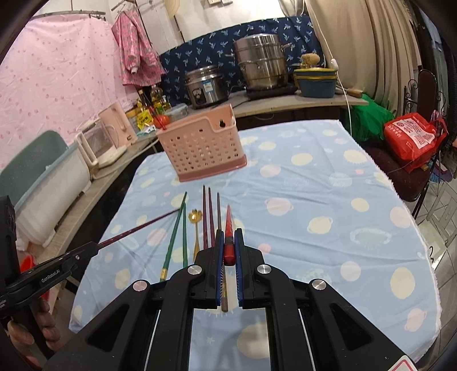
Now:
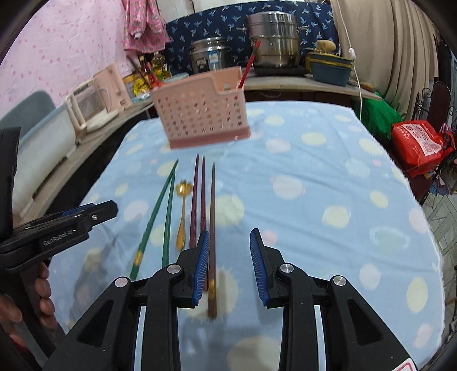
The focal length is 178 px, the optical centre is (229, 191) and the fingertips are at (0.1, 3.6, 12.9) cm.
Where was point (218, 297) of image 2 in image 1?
[228, 295]
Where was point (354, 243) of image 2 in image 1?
[336, 245]
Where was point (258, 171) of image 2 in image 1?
[255, 195]
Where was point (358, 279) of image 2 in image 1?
[340, 275]
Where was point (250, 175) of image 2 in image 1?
[248, 199]
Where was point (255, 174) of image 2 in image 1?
[252, 198]
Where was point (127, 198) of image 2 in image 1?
[147, 227]
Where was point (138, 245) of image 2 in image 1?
[162, 263]
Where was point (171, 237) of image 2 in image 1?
[189, 255]
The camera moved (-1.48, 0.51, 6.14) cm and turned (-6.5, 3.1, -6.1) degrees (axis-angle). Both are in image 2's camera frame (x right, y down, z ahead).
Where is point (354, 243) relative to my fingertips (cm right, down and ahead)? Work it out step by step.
Same point in image 1: (336, 245)
Lens distortion: too large to triangulate
Depth ≈ 16.2 cm
Right of the camera ≈ 14.5 cm
Down from the camera ≈ 6.0 cm
From the fingertips = (right, down, depth) − fingertips = (14.5, 6.0, 16.2) − (0.1, 3.6, 12.9) = (14.4, 2.4, 3.3) cm
Between the fingers? no
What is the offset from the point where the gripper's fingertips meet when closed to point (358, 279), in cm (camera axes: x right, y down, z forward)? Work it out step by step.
Same point in image 1: (340, 275)
Lens distortion: too large to triangulate
Depth ≈ 13.2 cm
Right of the camera ≈ 13.6 cm
Down from the camera ≈ 9.2 cm
From the fingertips = (right, down, depth) − fingertips = (13.6, 9.2, 13.2) − (0.1, 3.6, 12.9) = (13.5, 5.6, 0.3) cm
Between the fingers? no
